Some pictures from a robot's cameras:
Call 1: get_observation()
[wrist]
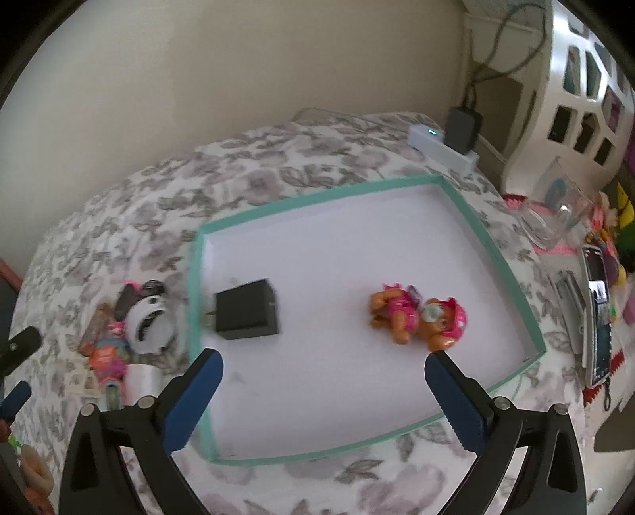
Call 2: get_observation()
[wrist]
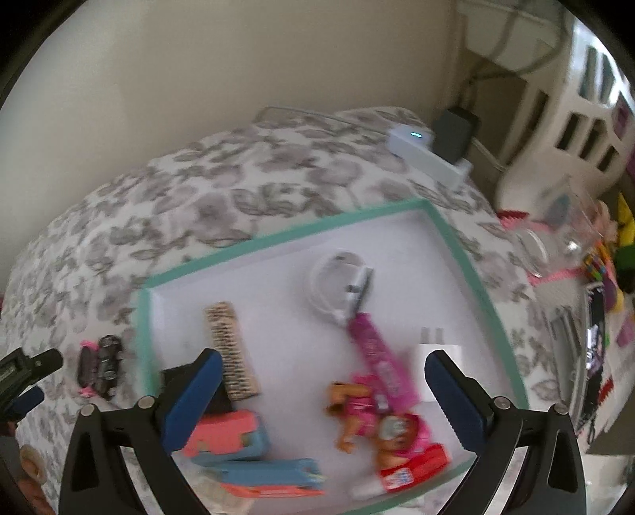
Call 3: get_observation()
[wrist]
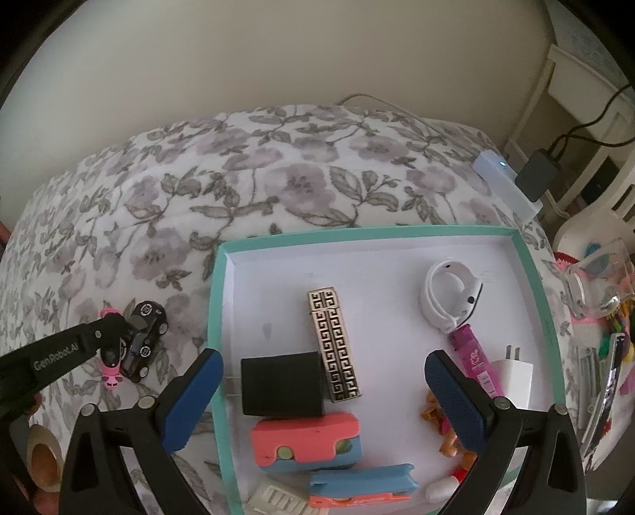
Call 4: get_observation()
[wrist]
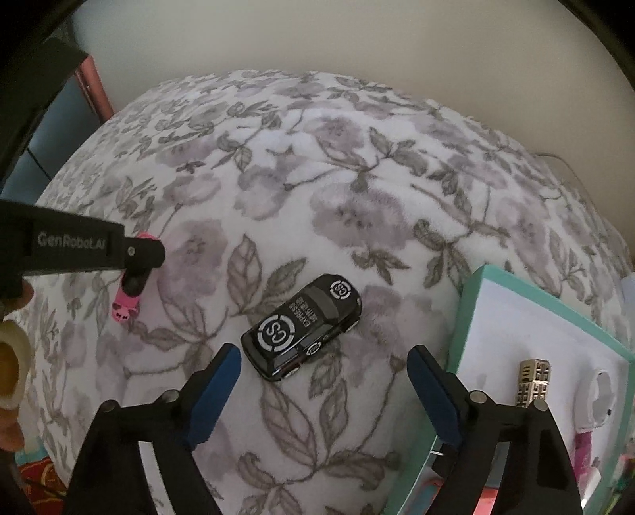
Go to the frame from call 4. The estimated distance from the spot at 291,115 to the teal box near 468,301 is 26.0 centimeters.
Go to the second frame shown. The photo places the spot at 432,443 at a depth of 14.7 centimeters.
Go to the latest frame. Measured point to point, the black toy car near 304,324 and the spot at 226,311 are 6.2 centimeters apart.
